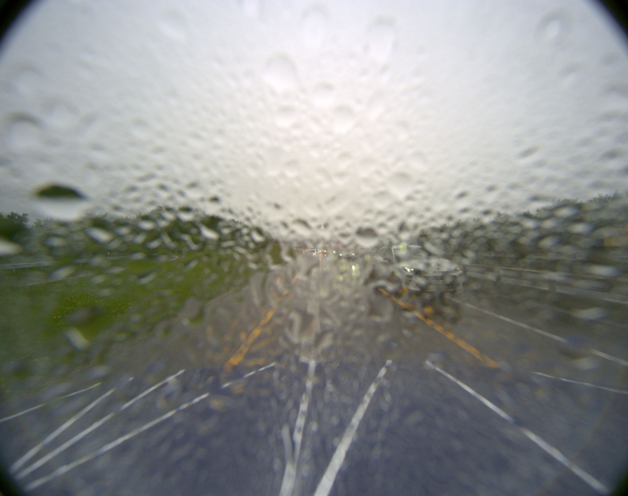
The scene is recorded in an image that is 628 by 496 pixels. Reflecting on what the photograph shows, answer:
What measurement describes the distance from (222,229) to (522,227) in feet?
241

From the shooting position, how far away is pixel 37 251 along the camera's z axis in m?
19.7

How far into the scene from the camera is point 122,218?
216ft

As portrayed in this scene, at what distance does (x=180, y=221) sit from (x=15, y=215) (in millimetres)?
39901

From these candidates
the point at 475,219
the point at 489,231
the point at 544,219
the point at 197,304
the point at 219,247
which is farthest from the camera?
the point at 219,247

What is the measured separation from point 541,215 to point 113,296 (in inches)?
2103

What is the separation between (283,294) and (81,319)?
5511 mm

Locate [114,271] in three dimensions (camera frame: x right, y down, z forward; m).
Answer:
(-14.21, 1.50, 15.60)

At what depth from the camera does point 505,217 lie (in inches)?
1816

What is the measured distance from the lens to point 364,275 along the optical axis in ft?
40.4

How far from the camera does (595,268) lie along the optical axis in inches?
395

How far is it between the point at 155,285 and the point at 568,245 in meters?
50.7

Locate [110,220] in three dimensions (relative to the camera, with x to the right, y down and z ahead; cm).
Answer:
(-5838, -862, 6275)

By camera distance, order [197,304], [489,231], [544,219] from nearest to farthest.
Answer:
1. [197,304]
2. [544,219]
3. [489,231]

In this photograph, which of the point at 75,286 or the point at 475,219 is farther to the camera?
the point at 475,219

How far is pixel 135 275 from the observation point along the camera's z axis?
43.5 feet

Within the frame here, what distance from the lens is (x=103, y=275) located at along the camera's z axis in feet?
42.2

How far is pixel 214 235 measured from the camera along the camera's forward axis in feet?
235

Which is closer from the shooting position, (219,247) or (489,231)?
(489,231)

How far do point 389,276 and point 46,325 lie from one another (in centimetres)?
937

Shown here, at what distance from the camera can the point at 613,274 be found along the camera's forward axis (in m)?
9.77

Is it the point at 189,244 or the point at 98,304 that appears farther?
the point at 189,244

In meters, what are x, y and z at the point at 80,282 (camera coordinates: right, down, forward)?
(-11.11, 1.54, 10.45)
